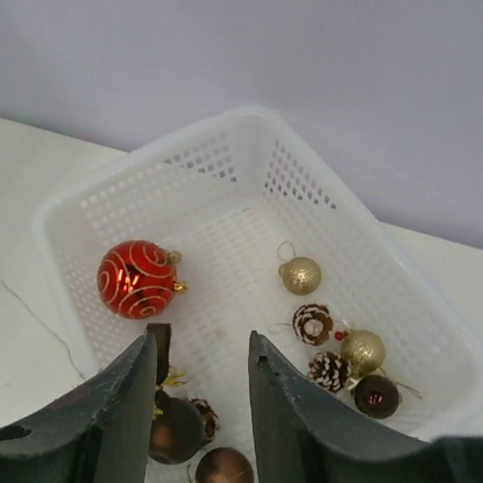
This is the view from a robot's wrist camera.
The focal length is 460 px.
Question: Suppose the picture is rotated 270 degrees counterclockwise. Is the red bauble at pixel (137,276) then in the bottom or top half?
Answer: Top

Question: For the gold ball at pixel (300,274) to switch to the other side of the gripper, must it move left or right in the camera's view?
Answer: Left

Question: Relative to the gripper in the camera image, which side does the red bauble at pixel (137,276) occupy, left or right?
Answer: Left

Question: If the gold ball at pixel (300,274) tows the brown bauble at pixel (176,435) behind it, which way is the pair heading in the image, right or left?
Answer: Right

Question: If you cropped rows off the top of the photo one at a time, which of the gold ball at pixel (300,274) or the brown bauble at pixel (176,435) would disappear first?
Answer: The gold ball

